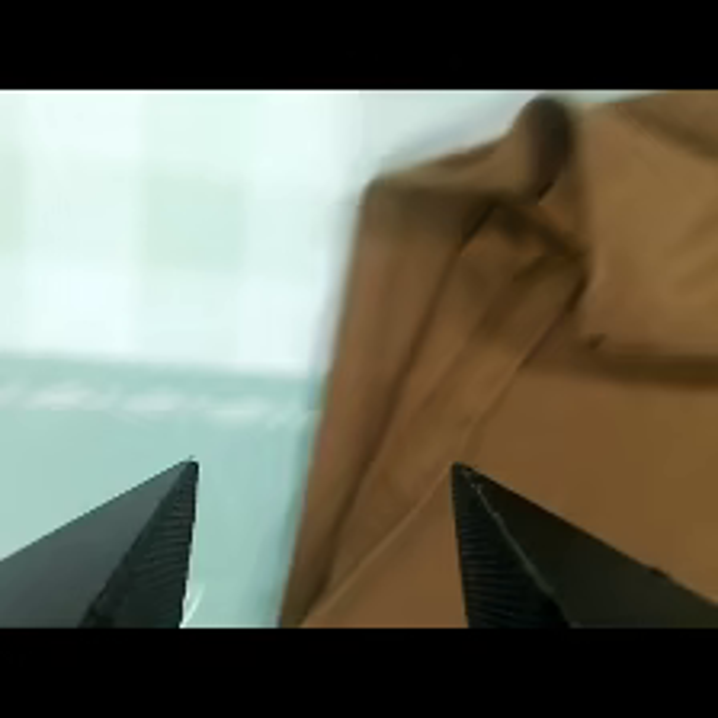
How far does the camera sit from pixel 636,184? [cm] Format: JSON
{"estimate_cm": 32}
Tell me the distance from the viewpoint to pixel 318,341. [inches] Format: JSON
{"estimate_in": 12}
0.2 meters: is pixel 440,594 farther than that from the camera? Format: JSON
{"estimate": true}
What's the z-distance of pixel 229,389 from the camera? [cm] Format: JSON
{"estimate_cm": 31}
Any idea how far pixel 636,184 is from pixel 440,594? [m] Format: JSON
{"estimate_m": 0.20}
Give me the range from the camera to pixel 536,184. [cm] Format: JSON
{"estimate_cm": 31}
